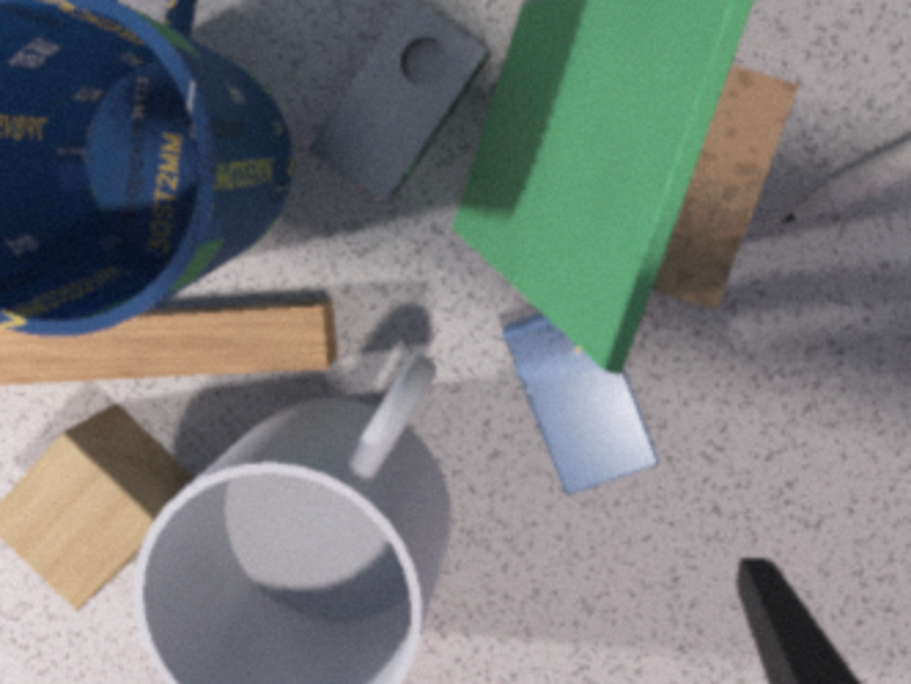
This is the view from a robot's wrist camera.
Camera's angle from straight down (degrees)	11
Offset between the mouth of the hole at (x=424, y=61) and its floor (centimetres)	1.3
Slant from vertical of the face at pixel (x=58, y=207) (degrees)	4
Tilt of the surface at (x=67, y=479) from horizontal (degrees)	0
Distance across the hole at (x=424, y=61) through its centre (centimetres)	1.7
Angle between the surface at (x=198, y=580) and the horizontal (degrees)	90
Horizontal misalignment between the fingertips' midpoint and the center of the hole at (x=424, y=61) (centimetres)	8.4
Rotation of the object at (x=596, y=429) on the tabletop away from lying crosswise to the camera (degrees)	68
